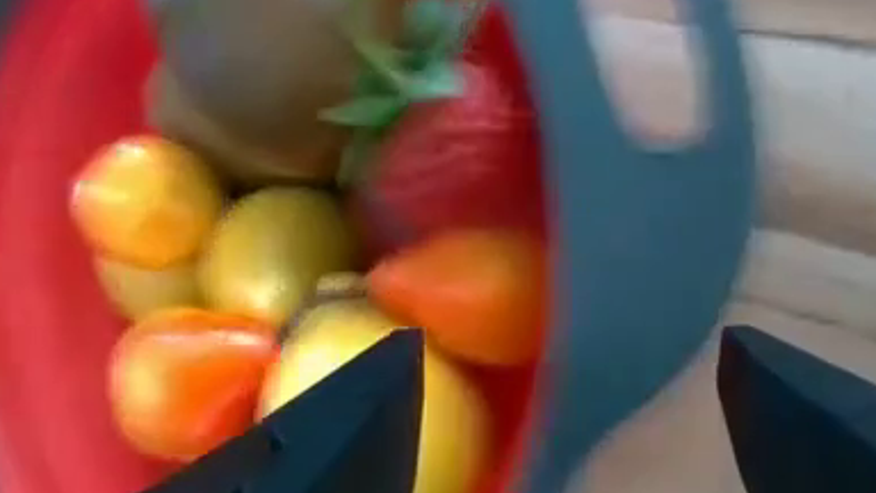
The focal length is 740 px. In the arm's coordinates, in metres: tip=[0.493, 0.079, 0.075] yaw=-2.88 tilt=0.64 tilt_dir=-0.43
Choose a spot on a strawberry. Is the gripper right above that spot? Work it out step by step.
Strawberry: pixel (441, 160)
Where the gripper would land: (585, 350)
Offset right in the picture ≈ -0.030 m
Offset up in the picture ≈ 0.030 m
Picture right, in the arm's axes = (cos(yaw), sin(yaw)) = (cos(-2.88), sin(-2.88)) = (-0.966, -0.259)
Picture up, in the arm's axes = (-sin(yaw), cos(yaw)) = (0.259, -0.966)
Move = offset right × picture right + offset up × picture up = -0.030 × (-0.966, -0.259) + 0.030 × (0.259, -0.966) = (0.037, -0.021) m
Target = tip + move = (0.493, 0.079) + (0.037, -0.021) = (0.530, 0.058) m
Length of the move = √(0.037² + (-0.021)²) = 0.043 m
Lined up (within 0.02 m)? 0.043 ≥ 0.02, so no
